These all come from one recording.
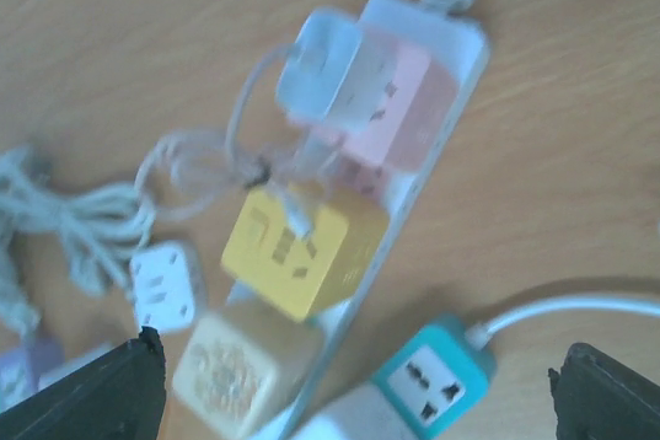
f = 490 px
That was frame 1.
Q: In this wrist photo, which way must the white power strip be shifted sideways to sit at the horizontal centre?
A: left
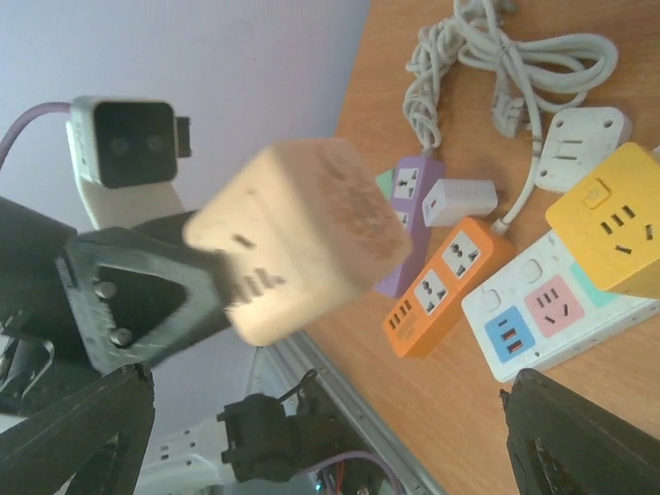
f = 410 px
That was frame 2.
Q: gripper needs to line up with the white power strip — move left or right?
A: right
